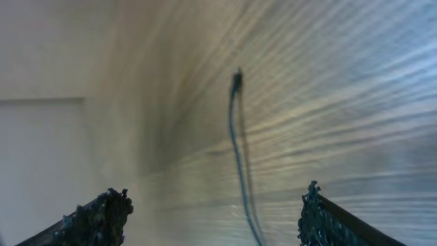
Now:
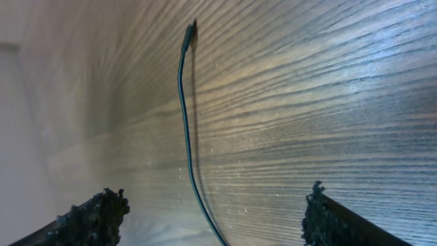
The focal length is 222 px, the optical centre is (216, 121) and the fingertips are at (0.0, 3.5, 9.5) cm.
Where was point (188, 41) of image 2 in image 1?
[234, 87]
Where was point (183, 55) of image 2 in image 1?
[231, 99]
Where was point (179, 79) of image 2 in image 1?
[229, 121]
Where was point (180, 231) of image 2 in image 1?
out of view
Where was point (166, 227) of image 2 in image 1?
out of view
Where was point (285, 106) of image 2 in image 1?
[337, 144]
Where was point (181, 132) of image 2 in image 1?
[234, 170]
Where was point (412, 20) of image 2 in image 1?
out of view
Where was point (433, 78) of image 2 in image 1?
out of view
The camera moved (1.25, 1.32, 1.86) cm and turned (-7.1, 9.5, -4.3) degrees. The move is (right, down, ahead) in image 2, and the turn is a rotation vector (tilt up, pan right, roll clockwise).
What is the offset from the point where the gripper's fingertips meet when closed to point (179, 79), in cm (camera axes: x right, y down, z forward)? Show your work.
Match in image 1: (229, 121)
Lens distortion: small
Corrected for the turn = (229, 121) rotated by (7.1, -9.5, 4.3) degrees = (193, 93)
Parallax in x = 193 - 179 = 14 px
Pixels from centre = 193 - 216 = -23 px
Depth = (focal length · move right - pixels from centre · move ahead) / parallax = (222 · 1.25 - (-23) · 1.86) / 14 = (277.5 - (-42.78)) / 14 = 320.28 / 14 = 22.9 cm
Right of the camera = (x - centre x) · depth / focal length = (179 - 216) · 22.9 / 222 = -3.8 cm
Down from the camera = (y - centre y) · depth / focal length = (79 - 121) · 22.9 / 222 = -4.3 cm
Offset = (right, down, depth) - fingertips = (-3.8, -4.3, 22.9) - (0.0, 3.5, 9.5) = (-3.8, -7.8, 13.4) cm
Between the fingers? no
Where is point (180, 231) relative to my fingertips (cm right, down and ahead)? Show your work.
Match in image 1: out of view, so can't triangulate
Depth ≈ 30.0 cm
Right of the camera = (x - centre x) · depth / focal length = (180 - 216) · 30.0 / 222 = -4.9 cm
Down from the camera = (y - centre y) · depth / focal length = (231 - 121) · 30.0 / 222 = 14.9 cm
Offset = (right, down, depth) - fingertips = (-4.9, 14.9, 30.0) - (0.0, 3.5, 9.5) = (-4.9, 11.4, 20.5) cm
Between the fingers? no
